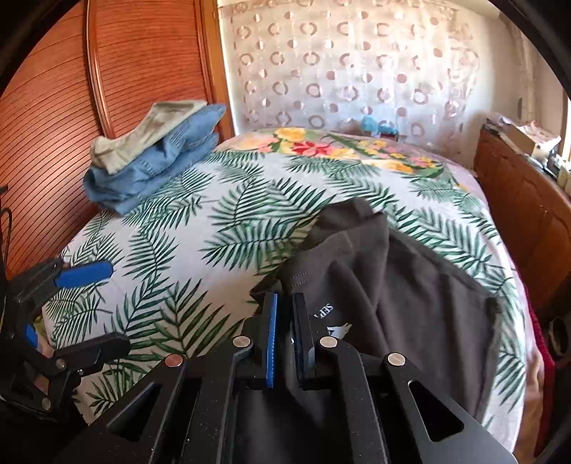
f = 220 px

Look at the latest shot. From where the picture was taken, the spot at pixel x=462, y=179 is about 828 millimetres away.
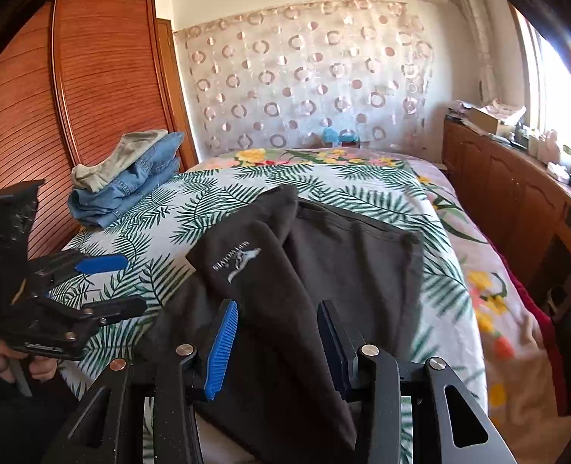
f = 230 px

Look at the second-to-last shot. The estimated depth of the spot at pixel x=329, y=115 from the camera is 1653 millimetres.
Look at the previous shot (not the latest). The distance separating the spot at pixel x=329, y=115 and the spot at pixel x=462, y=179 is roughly 1239 millimetres.
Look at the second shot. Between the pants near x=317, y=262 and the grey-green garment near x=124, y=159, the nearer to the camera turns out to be the pants.
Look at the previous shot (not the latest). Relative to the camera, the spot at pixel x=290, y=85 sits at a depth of 1563 millimetres.
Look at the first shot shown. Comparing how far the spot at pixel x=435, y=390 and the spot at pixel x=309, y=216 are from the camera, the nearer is the spot at pixel x=435, y=390.
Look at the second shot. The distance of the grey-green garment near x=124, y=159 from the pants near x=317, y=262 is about 391 millimetres.
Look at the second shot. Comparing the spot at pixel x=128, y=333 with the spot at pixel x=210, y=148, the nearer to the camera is the spot at pixel x=128, y=333.
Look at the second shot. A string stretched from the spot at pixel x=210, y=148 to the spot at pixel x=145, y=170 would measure 1978 millimetres.
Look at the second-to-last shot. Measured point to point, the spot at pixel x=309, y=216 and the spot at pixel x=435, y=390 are 227 millimetres apart.
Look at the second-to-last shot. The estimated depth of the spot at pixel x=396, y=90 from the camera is 1281 millimetres.
